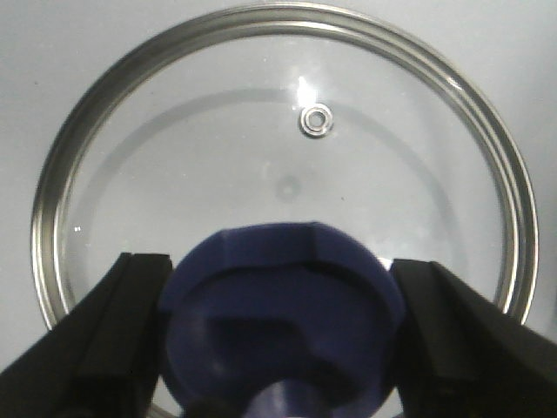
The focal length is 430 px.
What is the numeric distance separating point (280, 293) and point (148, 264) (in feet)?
0.113

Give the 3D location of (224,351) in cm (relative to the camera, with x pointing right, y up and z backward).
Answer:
(-1.1, -3.3, -8.6)

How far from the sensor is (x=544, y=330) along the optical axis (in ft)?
0.635

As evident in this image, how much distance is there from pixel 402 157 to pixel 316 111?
42 mm

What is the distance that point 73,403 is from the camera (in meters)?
0.071

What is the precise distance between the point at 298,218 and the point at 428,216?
0.185 ft

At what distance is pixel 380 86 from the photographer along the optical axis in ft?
0.580

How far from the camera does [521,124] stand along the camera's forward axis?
0.594 ft

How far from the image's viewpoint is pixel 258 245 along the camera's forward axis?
84 millimetres

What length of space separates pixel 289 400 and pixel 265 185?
0.363ft

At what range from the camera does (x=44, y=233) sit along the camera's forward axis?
15.4cm

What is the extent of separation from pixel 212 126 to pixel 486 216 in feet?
0.405

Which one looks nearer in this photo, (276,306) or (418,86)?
(276,306)

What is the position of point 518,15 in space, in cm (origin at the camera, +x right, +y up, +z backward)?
(9.7, 7.1, -17.5)

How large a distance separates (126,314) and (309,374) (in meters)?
0.038

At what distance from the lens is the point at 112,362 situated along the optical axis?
0.243ft

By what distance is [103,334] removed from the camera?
7.9cm

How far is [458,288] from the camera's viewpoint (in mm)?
91

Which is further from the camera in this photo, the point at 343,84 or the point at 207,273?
the point at 343,84

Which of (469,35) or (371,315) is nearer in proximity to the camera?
(371,315)

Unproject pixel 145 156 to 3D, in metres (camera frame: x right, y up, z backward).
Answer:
(-0.055, 0.014, -0.178)
